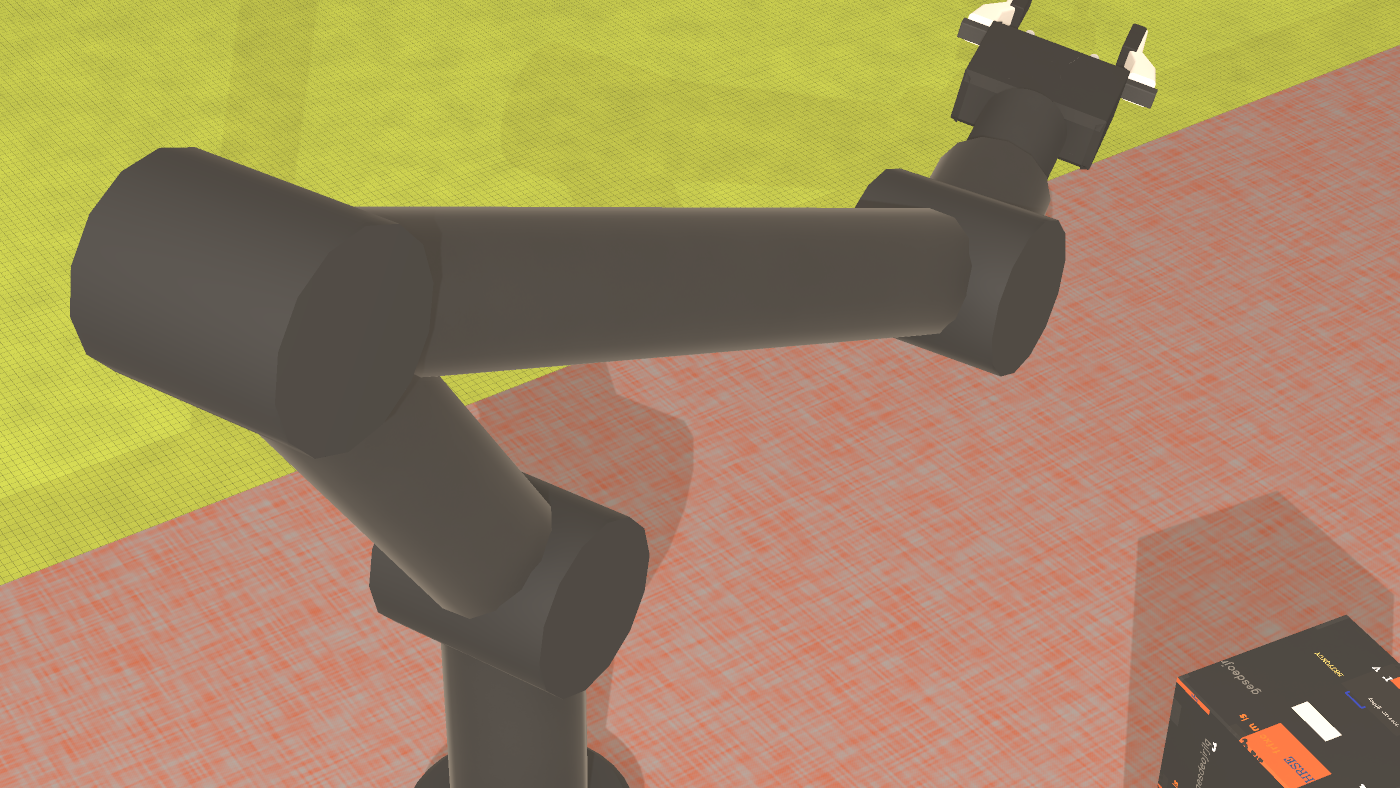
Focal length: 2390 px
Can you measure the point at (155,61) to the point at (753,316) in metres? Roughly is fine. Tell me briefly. Around 2.6 m.
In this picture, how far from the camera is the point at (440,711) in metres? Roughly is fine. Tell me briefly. Looks like 1.1 m.
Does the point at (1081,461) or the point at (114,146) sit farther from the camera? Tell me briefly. That's the point at (114,146).
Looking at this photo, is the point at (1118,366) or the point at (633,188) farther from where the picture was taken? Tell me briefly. The more distant is the point at (633,188).
